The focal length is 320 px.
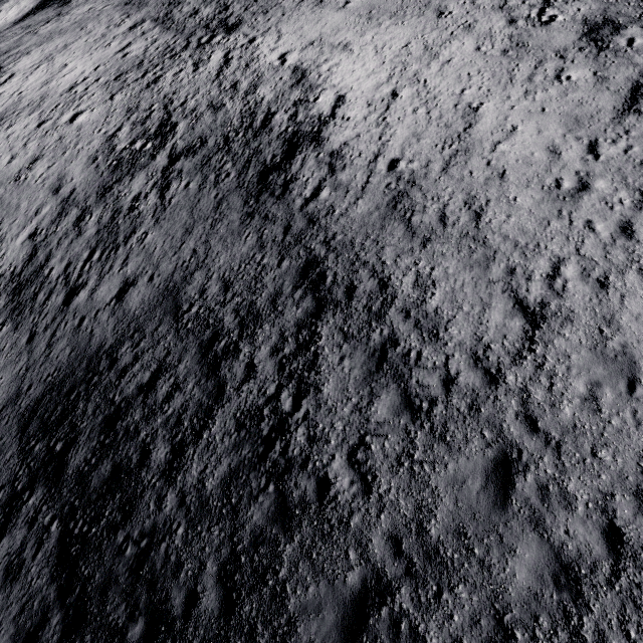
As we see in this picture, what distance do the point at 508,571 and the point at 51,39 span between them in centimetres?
5763

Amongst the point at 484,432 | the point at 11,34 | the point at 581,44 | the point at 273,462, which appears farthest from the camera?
the point at 11,34

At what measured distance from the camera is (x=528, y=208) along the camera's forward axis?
10602 millimetres

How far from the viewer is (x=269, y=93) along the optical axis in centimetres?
1856

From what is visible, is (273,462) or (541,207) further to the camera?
(541,207)

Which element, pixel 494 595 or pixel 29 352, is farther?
pixel 29 352

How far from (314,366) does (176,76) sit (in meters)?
24.9

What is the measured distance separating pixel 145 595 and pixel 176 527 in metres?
1.58

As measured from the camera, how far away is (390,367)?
901cm

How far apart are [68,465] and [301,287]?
977 cm

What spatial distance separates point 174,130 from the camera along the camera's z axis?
18844mm

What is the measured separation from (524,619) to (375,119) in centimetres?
1767

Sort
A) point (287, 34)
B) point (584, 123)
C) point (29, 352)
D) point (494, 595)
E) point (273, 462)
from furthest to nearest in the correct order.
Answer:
1. point (287, 34)
2. point (29, 352)
3. point (584, 123)
4. point (273, 462)
5. point (494, 595)

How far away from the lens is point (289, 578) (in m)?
7.34

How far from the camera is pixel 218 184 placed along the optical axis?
15.3 metres

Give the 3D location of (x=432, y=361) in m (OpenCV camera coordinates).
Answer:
(3.03, 1.08, 8.77)

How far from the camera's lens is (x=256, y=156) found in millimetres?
15625

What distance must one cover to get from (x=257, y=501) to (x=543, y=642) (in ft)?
20.6

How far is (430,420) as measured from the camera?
26.5 ft

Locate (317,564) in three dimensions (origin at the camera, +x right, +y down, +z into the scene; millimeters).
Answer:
(-80, 5504, 7293)

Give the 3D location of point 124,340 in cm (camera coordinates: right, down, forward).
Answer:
(-761, 72, 1239)

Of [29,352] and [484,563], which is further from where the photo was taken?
[29,352]

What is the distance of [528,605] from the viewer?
6055 millimetres
